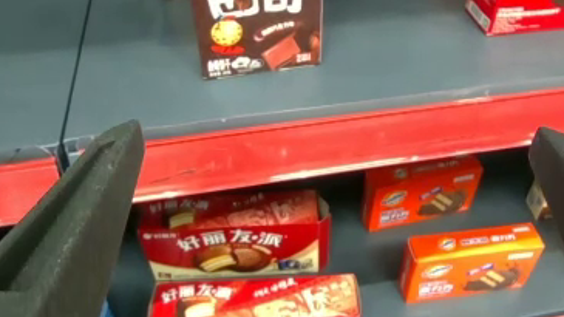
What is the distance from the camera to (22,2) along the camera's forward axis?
46.3 centimetres

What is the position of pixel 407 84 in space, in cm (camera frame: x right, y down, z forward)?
(9.1, -5.3, 35.6)

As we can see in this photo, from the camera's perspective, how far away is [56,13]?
1.471 ft

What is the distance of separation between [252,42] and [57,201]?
0.899 feet

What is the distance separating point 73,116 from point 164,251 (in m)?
0.304

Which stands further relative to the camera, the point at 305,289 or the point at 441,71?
the point at 305,289

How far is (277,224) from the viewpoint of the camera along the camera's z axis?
0.609 meters

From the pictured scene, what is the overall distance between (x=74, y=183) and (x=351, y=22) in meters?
0.355

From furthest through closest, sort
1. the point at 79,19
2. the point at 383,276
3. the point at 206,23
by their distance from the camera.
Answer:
the point at 383,276
the point at 79,19
the point at 206,23

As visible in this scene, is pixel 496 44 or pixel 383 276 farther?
pixel 383 276

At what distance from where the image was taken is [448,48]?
0.389m

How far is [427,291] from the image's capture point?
0.660 m

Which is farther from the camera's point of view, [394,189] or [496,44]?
[394,189]

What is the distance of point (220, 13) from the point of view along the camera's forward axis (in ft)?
1.096

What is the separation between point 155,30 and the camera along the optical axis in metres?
0.420

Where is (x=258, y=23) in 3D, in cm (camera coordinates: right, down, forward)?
(-1.5, -9.2, 34.3)

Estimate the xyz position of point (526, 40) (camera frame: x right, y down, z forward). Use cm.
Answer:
(19.9, -9.5, 39.5)

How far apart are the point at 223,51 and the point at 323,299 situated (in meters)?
0.336

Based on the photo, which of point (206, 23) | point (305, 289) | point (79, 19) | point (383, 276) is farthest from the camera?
point (383, 276)

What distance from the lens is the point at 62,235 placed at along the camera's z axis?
8.9 cm

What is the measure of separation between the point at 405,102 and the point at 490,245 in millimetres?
367

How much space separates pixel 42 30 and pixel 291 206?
1.084 feet

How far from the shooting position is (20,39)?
422mm
